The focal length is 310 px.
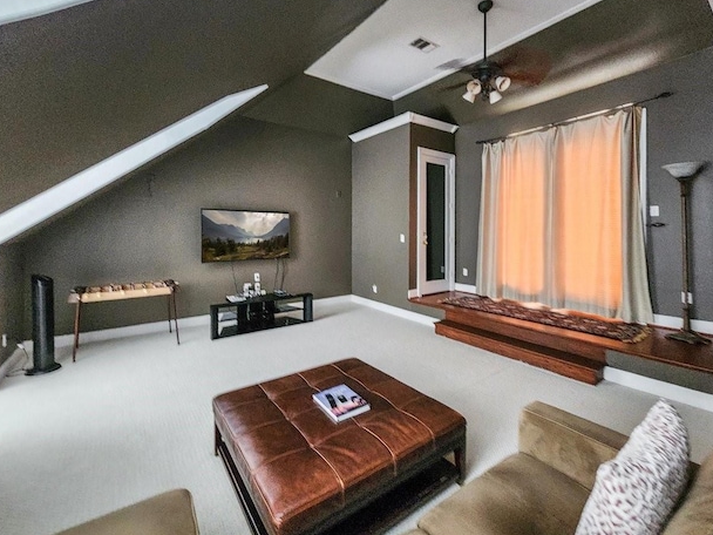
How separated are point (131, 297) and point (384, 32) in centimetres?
436

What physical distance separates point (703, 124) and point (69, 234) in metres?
7.15

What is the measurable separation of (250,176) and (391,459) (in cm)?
477

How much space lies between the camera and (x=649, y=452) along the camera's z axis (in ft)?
2.54

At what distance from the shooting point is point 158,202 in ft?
14.6

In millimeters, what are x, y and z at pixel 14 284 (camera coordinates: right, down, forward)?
(-3680, 179, 3427)

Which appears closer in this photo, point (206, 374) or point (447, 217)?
point (206, 374)

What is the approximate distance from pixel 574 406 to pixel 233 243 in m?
4.59

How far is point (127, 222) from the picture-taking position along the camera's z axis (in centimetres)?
425

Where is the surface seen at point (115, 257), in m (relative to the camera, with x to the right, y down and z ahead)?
(-3.19, -0.14, 4.20)

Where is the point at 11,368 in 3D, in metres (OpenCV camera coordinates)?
(-3.45, 1.01, 3.19)

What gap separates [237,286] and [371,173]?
3.06 metres

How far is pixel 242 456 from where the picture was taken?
1403mm

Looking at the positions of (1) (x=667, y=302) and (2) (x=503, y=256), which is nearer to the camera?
(1) (x=667, y=302)

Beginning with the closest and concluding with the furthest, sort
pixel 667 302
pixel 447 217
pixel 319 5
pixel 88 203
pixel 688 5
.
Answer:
pixel 319 5, pixel 688 5, pixel 667 302, pixel 88 203, pixel 447 217

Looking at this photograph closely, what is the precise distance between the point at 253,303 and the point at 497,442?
3579 mm

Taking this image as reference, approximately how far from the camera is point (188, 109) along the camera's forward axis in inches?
113

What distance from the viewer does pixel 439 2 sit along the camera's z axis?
2.98 metres

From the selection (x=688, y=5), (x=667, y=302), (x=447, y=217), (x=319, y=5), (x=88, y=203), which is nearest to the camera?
(x=319, y=5)

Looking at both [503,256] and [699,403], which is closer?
[699,403]

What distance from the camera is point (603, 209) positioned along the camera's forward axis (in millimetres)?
3738

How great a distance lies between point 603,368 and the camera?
292 centimetres

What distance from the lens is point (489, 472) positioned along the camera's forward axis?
1.23m
